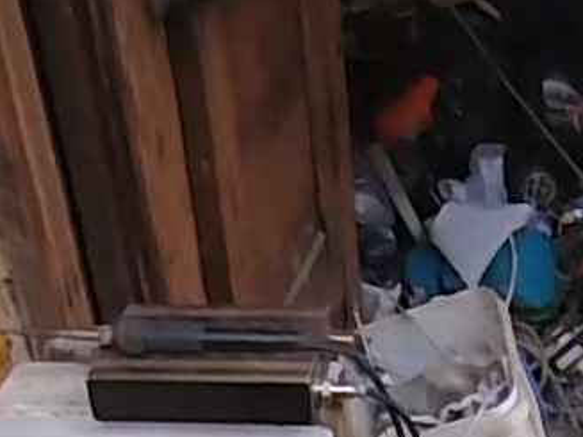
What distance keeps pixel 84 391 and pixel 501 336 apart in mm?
722

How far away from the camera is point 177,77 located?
1.02 metres

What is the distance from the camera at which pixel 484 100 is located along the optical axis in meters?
2.07

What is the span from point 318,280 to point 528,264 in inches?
20.94

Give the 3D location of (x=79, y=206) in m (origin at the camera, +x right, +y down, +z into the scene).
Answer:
(-0.215, -0.013, 1.049)

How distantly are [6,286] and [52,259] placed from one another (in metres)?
0.05

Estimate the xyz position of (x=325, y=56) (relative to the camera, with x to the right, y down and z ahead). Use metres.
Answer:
(0.052, -0.236, 1.467)

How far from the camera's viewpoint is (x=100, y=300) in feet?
3.56

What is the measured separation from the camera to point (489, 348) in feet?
4.15

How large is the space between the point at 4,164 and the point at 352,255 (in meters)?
0.76

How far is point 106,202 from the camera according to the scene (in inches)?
40.87

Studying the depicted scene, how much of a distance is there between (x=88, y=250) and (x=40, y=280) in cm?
7.4

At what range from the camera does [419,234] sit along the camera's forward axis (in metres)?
2.05

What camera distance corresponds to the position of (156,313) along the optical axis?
68.7cm

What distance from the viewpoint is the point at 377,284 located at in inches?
72.55

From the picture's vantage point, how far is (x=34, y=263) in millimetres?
998

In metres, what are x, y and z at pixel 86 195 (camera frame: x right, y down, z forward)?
(-0.206, -0.023, 1.038)
